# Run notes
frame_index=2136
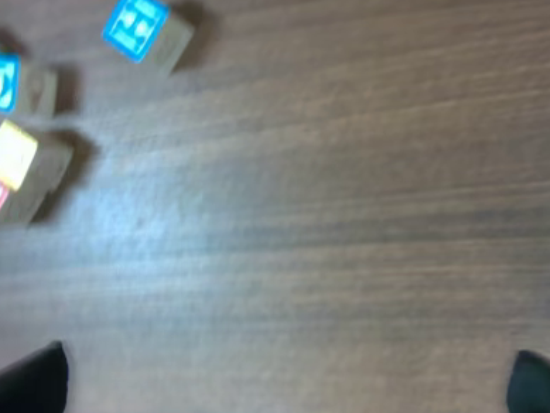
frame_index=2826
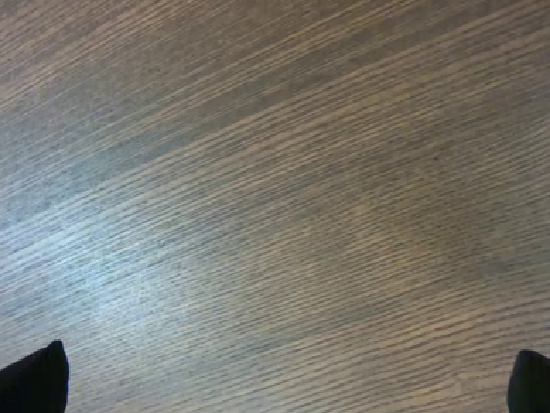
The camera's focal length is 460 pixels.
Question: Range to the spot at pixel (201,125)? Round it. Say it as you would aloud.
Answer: Twenty-one centimetres.

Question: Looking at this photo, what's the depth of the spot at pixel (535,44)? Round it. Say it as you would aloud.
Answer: Seventeen centimetres.

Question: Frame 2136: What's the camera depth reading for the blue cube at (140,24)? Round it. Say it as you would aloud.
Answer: Twenty-four centimetres.

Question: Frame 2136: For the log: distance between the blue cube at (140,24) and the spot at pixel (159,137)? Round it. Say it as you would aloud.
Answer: Six centimetres.

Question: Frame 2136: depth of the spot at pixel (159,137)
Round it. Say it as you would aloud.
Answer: Twenty-seven centimetres.

